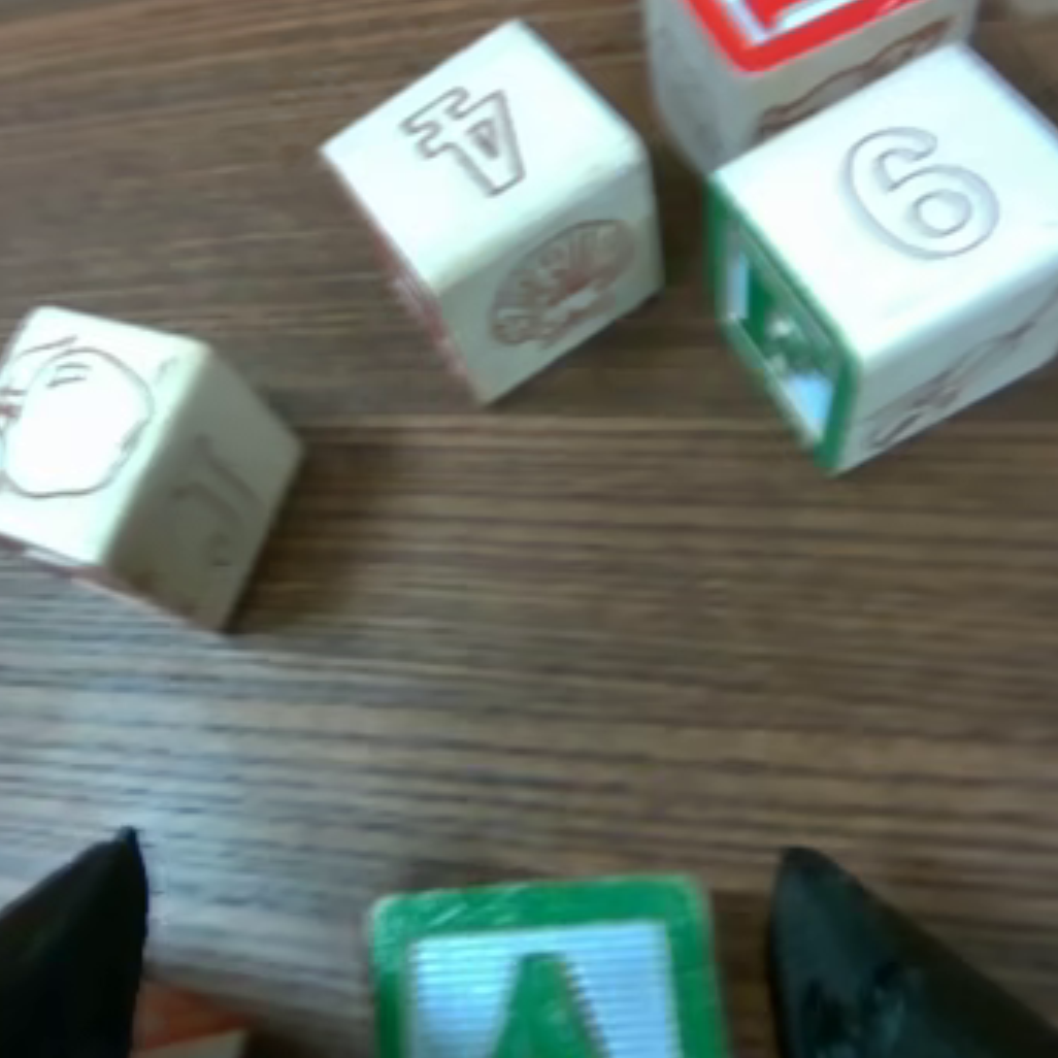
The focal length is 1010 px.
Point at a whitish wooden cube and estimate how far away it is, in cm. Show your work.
Location: (490, 171)
Edges: (425, 78), (595, 329)
Apparent size = sqrt((595 - 425)^2 + (329 - 78)^2) = 303 px
True size: about 3.9 cm
Depth = focal length * true size / apparent size = 1010 * 3.9 / 303 = 13.0 cm
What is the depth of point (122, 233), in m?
0.175
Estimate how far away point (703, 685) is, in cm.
12.4
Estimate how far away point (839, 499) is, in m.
0.128
